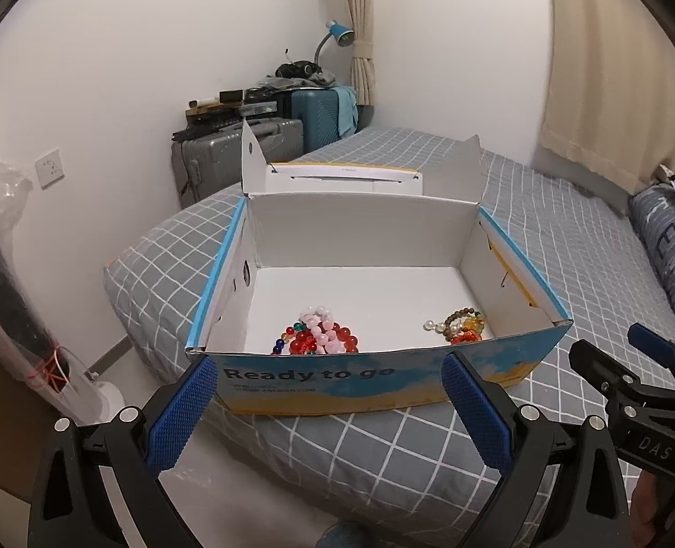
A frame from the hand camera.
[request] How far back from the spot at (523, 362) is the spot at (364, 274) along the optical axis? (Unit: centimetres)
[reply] 18.0 centimetres, approximately.
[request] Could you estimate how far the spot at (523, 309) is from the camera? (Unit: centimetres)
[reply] Depth: 27.6 centimetres.
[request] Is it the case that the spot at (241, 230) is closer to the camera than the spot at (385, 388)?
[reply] No
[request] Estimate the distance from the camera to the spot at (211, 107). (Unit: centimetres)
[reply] It's about 75.6 centimetres away.
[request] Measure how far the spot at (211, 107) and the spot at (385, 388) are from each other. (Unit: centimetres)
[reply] ~97.6 centimetres
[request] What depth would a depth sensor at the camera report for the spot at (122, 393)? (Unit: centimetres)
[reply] 72.1 centimetres.
